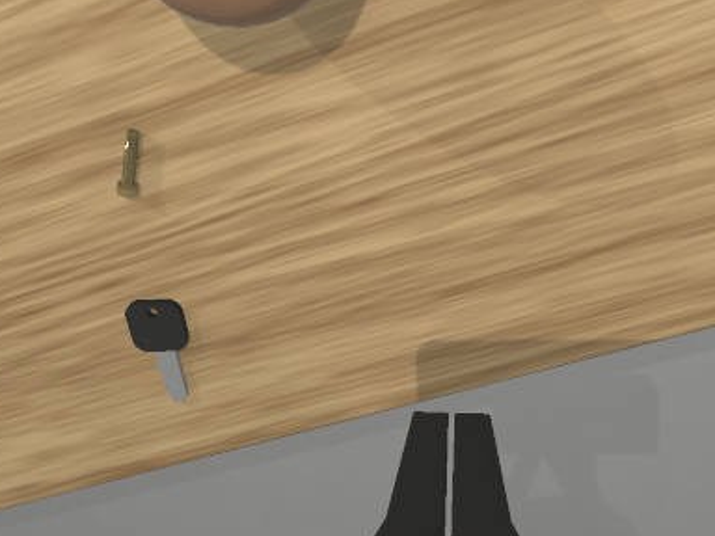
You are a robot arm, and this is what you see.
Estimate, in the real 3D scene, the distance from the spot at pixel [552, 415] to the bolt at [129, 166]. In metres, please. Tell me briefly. 1.2 meters or so.
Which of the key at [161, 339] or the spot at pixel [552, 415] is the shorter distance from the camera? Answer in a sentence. Pretty sure it's the key at [161, 339].
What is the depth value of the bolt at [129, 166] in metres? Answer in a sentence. I'd say 0.3 meters.
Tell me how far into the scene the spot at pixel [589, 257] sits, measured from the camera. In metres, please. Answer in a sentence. That's 0.3 meters.
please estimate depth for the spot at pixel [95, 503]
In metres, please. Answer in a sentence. The spot at pixel [95, 503] sits about 1.7 meters away.
